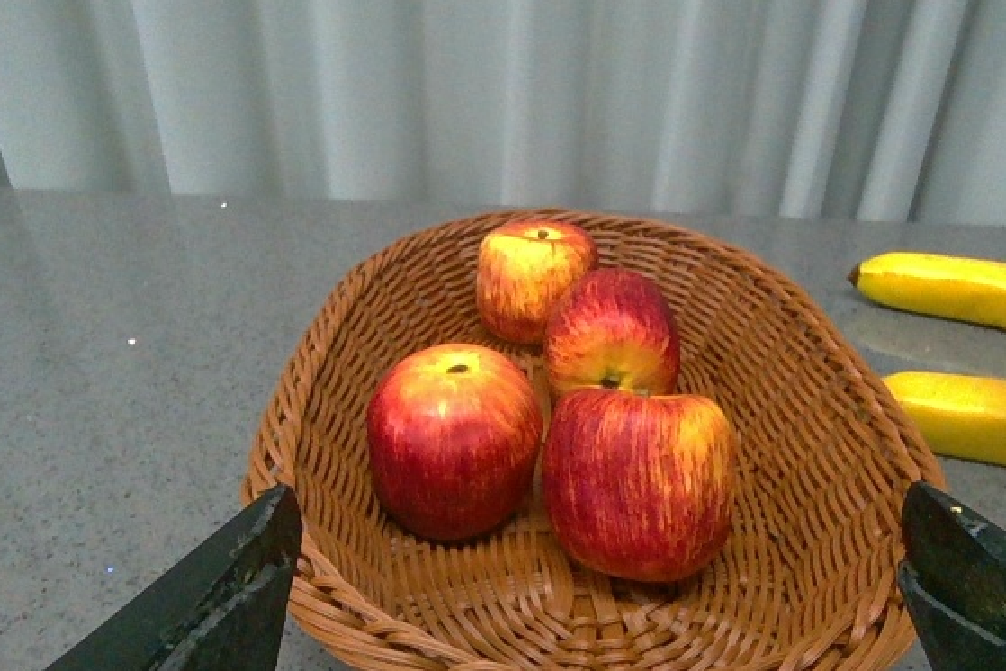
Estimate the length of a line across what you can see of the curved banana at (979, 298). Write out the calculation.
True size ≈ 4.2 cm
Opposite edges: (973, 323), (989, 262)
Apparent size = √((989 − 973)² + (323 − 262)²) = 63 px
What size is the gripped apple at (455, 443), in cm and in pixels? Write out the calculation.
True size ≈ 7.5 cm
Opposite edges: (455, 344), (455, 540)
Apparent size = 540 − 344 = 196 px
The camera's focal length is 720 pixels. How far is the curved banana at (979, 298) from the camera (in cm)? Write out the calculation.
Distance = focal length × true size / apparent size = 720 × 4.2 / 63 = 48.0 cm
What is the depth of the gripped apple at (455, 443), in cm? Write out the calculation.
Distance = focal length × true size / apparent size = 720 × 7.5 / 196 = 27.6 cm
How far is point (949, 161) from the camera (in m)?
0.659
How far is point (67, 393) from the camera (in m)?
0.385
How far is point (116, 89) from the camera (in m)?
0.666
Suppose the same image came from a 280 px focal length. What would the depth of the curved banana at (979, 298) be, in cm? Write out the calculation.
Distance = focal length × true size / apparent size = 280 × 4.2 / 63 = 18.7 cm
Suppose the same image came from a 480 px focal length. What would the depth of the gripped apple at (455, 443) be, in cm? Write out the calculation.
Distance = focal length × true size / apparent size = 480 × 7.5 / 196 = 18.4 cm
